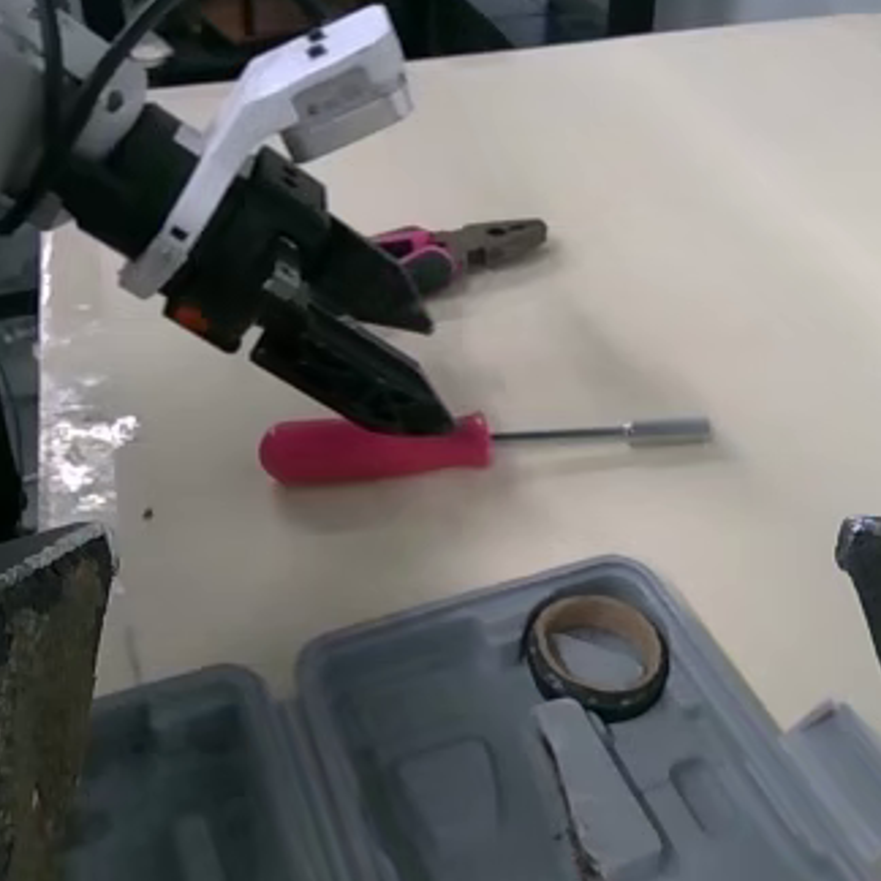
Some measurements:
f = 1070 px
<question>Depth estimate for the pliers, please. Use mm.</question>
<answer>491</answer>
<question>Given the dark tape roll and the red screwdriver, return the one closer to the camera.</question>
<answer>dark tape roll</answer>
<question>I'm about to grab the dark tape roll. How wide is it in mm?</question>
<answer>43</answer>
